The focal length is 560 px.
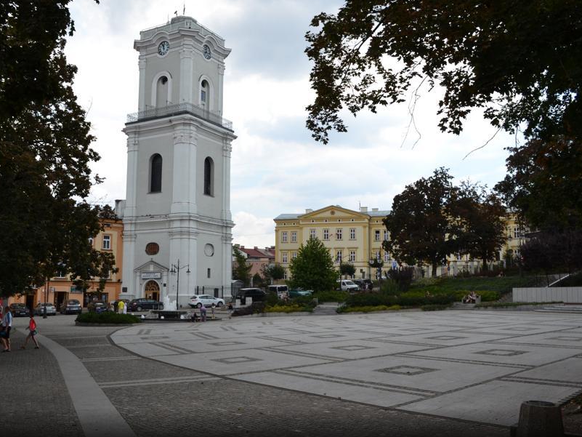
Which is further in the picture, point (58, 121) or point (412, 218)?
point (412, 218)

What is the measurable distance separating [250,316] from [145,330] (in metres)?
13.2

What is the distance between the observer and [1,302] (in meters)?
53.0

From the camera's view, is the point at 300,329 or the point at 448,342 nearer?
the point at 448,342

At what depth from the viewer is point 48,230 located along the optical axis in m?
20.5

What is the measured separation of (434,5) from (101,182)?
18341mm

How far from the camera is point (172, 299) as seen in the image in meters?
56.8

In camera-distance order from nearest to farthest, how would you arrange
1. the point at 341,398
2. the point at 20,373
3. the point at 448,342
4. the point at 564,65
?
the point at 564,65 < the point at 341,398 < the point at 20,373 < the point at 448,342

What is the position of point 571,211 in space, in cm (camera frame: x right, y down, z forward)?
(713, -18, 1489)

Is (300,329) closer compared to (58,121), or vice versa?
(58,121)

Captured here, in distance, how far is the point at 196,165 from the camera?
60888 mm

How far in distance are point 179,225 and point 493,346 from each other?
45571 millimetres

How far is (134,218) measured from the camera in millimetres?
61860

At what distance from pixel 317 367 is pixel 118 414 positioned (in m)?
5.92

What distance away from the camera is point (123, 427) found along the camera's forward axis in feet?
24.4

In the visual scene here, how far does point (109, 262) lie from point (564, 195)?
60.2ft

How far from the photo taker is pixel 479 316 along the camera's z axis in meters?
33.6

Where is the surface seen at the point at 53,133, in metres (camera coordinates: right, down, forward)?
(-9.30, -3.33, 21.53)

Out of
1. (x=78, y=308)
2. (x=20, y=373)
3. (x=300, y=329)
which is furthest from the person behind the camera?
(x=78, y=308)

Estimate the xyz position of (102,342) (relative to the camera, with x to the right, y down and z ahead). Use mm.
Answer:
(-7450, 4901, 21770)

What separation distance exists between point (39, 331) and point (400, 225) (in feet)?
140

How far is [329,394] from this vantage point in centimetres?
981

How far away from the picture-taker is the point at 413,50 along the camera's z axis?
9207 mm
